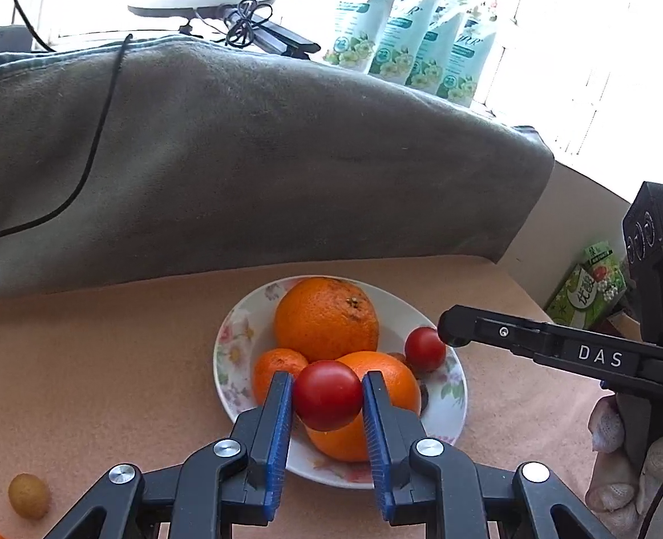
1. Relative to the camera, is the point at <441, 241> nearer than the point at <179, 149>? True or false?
false
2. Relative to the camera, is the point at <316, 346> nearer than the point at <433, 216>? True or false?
true
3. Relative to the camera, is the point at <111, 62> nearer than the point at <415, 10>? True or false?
true
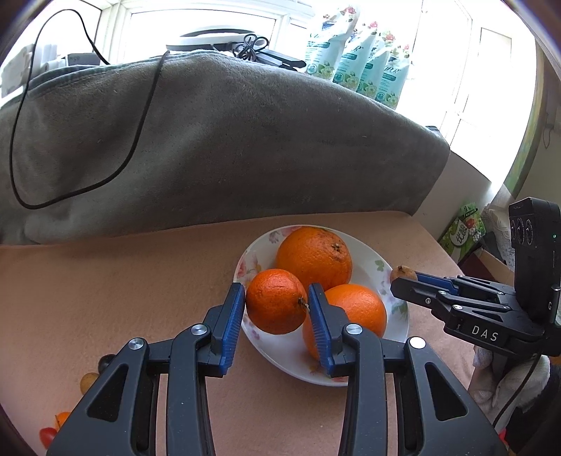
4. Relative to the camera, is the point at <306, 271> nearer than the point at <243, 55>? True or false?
true
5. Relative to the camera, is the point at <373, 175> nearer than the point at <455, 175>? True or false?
true
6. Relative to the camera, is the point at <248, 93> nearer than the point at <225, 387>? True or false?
false
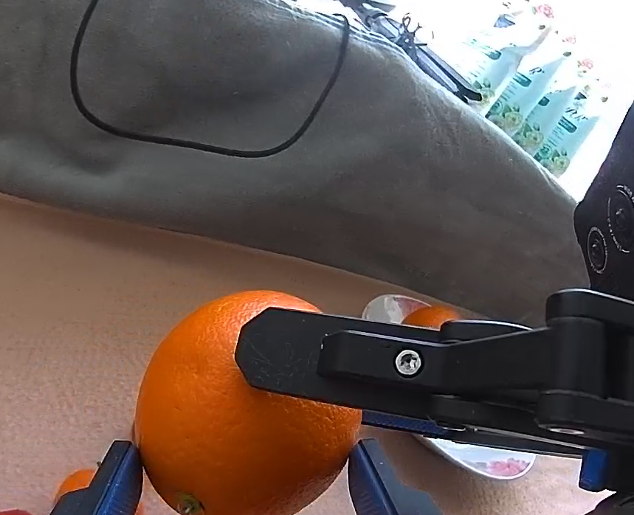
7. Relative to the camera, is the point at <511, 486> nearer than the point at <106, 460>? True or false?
false
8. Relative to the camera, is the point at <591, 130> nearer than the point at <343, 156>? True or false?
false
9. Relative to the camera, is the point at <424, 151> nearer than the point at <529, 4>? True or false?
true
